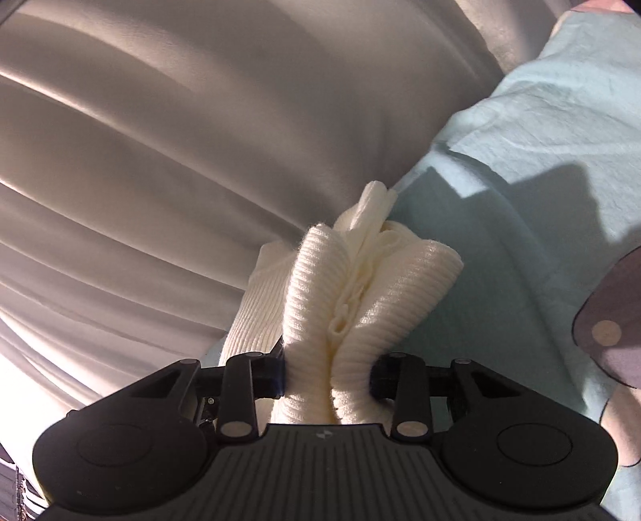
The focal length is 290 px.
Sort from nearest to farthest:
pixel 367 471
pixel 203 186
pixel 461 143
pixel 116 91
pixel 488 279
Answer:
pixel 367 471
pixel 488 279
pixel 461 143
pixel 116 91
pixel 203 186

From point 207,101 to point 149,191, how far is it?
0.157m

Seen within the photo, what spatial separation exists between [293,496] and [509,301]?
0.474 feet

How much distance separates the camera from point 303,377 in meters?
0.104

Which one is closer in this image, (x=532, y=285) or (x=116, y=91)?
(x=532, y=285)

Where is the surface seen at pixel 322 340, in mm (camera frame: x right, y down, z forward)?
(0, 25, 104)

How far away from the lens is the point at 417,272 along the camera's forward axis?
0.098 m

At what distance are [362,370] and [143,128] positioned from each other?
1.124ft

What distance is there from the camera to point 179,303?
524mm

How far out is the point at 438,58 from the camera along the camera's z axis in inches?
9.54

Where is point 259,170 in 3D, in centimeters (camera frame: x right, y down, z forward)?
(-7.9, -12.1, 34.8)

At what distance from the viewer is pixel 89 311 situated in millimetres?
529

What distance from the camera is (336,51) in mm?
242

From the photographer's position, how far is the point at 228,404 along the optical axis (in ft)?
0.212

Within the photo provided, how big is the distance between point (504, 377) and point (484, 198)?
13.5 cm

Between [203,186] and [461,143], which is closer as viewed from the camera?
[461,143]

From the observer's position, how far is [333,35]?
0.227 m

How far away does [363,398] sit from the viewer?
10.0cm

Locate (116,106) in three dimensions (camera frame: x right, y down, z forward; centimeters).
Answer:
(-23.5, -18.4, 24.0)

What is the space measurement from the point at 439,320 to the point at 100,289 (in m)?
0.576

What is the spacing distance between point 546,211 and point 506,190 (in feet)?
0.108

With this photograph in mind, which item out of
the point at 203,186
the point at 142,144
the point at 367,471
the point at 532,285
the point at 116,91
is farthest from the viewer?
the point at 203,186

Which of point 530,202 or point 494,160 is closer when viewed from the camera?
point 530,202
